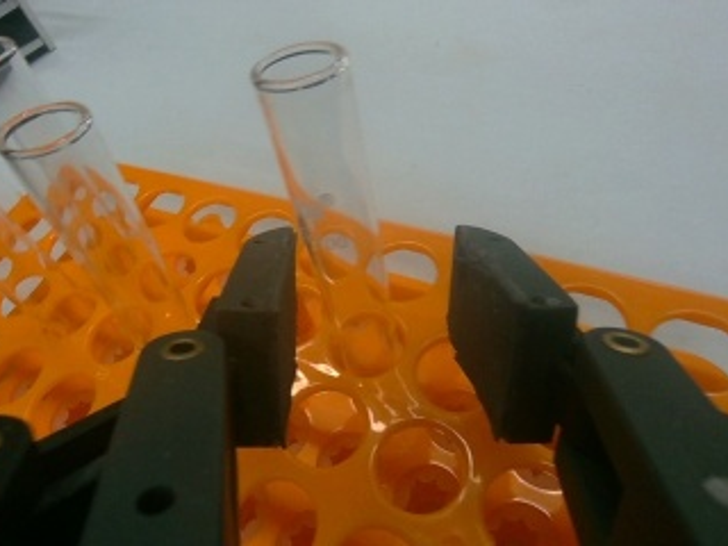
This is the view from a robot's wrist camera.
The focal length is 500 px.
sensor-to-orange rack near 654,312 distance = 11.4 cm
the spot at 89,324 range from camera = 13.8 cm
Euclidean distance the orange rack near 654,312 to the spot at 28,367 = 16.6 cm
the spot at 331,26/the spot at 426,139 farther from lens = the spot at 331,26
d_depth(the spot at 624,80, the spot at 28,367) = 10.3 cm
the spot at 447,103 camera range = 25.4 cm
the spot at 5,85 depth estimate = 10.3 cm
